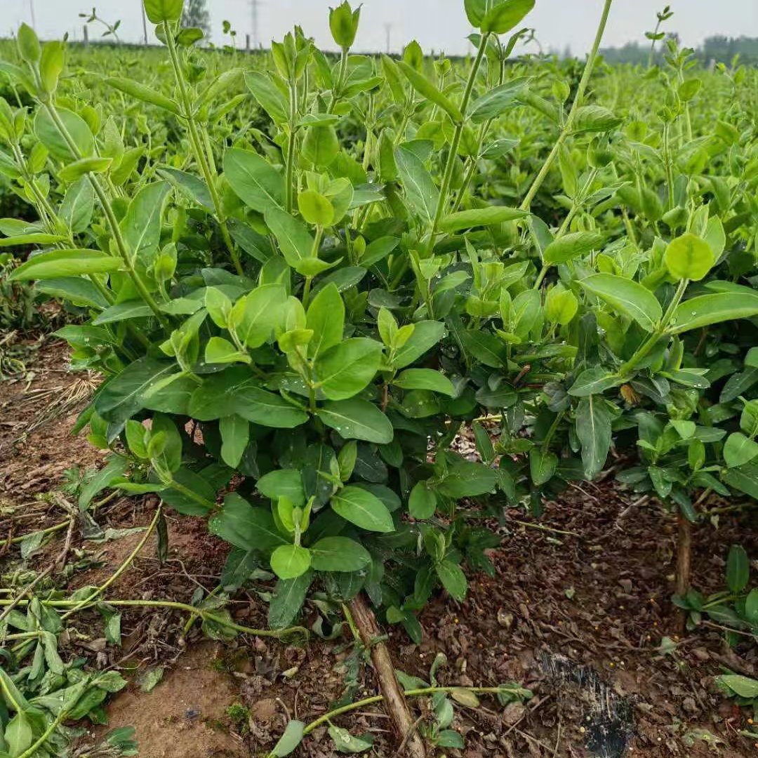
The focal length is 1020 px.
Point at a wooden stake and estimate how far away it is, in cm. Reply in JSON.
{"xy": [683, 563], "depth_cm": 118.0}
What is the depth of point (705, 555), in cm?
129.1
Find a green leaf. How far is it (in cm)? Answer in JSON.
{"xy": [243, 401], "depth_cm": 81.7}
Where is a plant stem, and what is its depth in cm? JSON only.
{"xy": [201, 152], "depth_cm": 85.5}
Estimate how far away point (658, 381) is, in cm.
88.3
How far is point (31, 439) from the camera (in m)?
1.566
